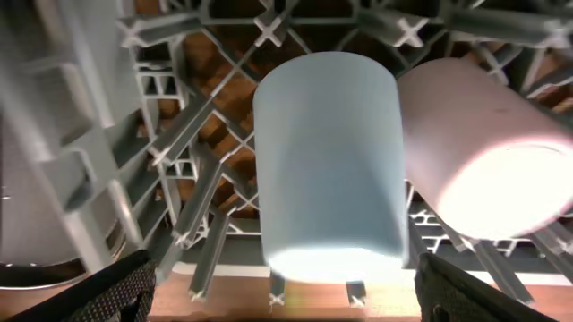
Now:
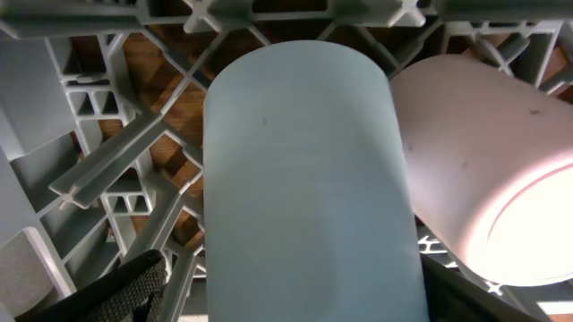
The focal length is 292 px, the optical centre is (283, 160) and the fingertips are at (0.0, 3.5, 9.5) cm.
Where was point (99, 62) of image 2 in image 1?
[165, 52]
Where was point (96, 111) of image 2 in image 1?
[159, 92]
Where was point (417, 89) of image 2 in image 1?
[421, 87]
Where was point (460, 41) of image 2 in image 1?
[462, 46]
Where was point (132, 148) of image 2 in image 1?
[193, 123]
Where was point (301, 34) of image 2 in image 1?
[329, 34]
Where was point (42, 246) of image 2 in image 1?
[120, 195]
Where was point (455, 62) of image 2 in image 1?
[454, 66]
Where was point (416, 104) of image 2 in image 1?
[418, 98]
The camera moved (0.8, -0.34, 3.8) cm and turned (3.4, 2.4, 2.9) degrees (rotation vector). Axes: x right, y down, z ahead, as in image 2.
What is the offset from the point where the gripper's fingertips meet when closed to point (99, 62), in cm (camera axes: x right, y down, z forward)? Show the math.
Match in image 1: (165, 52)
Lens distortion: small
Without the rotation = (165, 52) rotated by (-3.4, -2.4, -2.9) degrees = (148, 76)
Shift in x = 148 - 99 = 49 px
Pixels from centre = 148 - 283 = -135 px
Depth = (focal length * move right - pixels from centre * move ahead) / shift = (292 * 0.8 - (-135) * 3.8) / 49 = (233.6 - (-513)) / 49 = 746.6 / 49 = 15.2 cm
Right of the camera: about -9.7 cm
Down from the camera: about -5.2 cm
From the fingertips = (right, down, depth) - fingertips = (-9.7, -5.2, 15.2) - (0.0, 3.5, 9.5) = (-9.7, -8.7, 5.7) cm
Between the fingers? no
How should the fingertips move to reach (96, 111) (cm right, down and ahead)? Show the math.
Match in image 1: (159, 92)
Lens distortion: small
Without the rotation = (159, 92) rotated by (-3.4, -2.4, -2.9) degrees = (143, 116)
Shift in x = 143 - 96 = 47 px
Pixels from centre = 143 - 283 = -140 px
Depth = (focal length * move right - pixels from centre * move ahead) / shift = (292 * 0.8 - (-140) * 3.8) / 47 = (233.6 - (-532)) / 47 = 765.6 / 47 = 16.3 cm
Right of the camera: about -10.6 cm
Down from the camera: about -2.8 cm
From the fingertips = (right, down, depth) - fingertips = (-10.6, -2.8, 16.3) - (0.0, 3.5, 9.5) = (-10.6, -6.3, 6.8) cm
Between the fingers? no
